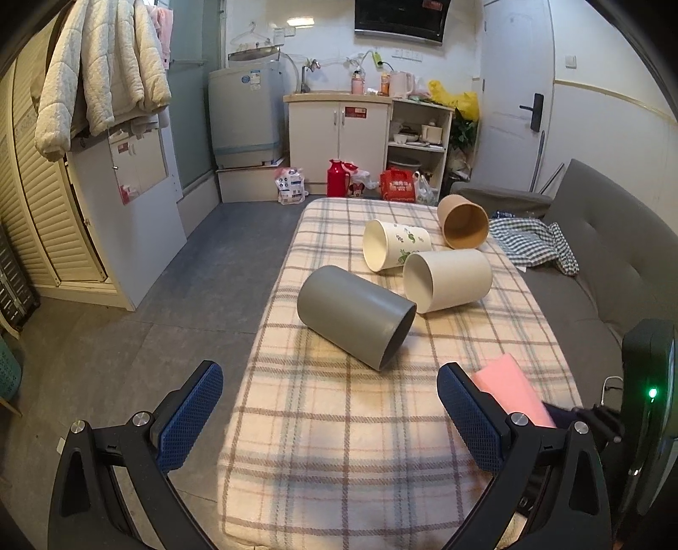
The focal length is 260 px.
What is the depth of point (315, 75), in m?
1.59
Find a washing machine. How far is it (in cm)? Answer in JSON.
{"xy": [246, 119], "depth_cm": 145.4}
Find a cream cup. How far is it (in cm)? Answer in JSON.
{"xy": [449, 279], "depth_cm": 26.5}
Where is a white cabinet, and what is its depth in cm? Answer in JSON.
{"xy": [339, 140], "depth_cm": 163.9}
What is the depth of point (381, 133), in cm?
158.7
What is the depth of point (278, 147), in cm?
170.7
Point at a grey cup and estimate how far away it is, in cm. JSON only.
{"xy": [354, 324], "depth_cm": 21.9}
